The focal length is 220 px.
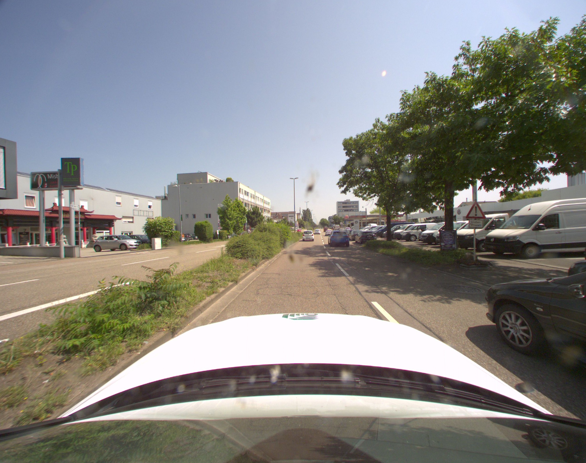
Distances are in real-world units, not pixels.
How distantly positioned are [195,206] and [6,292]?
58.6 m

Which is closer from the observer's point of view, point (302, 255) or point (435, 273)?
point (435, 273)

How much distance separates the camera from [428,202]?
451 inches

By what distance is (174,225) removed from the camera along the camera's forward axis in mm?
22503

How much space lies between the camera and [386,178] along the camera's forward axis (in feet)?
52.4

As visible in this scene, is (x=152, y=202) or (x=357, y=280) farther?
(x=152, y=202)

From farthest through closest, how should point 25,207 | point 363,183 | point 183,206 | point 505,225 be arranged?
point 183,206 > point 25,207 > point 363,183 > point 505,225

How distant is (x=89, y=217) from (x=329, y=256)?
34.5 metres

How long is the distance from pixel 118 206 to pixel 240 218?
68.9 ft

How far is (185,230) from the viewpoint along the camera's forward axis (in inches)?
2361

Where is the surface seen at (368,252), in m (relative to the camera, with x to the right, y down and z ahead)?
(5.21, 1.61, 15.95)

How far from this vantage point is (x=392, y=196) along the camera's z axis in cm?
1757

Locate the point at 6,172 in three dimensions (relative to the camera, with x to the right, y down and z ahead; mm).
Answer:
(-18661, -3682, 14100)

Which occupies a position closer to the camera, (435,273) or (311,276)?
(311,276)

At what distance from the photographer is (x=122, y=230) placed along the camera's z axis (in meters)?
39.3

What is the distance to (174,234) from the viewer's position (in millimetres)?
23077

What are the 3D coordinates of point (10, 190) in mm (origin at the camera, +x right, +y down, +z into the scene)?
(-18573, -2522, 14207)

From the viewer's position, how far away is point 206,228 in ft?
95.9

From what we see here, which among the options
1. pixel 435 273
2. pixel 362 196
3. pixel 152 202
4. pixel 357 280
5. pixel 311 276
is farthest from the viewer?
pixel 152 202

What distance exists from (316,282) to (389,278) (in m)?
2.50

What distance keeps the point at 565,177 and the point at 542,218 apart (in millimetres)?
6011

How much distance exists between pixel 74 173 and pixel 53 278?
31.0 feet

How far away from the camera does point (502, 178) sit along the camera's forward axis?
787 centimetres
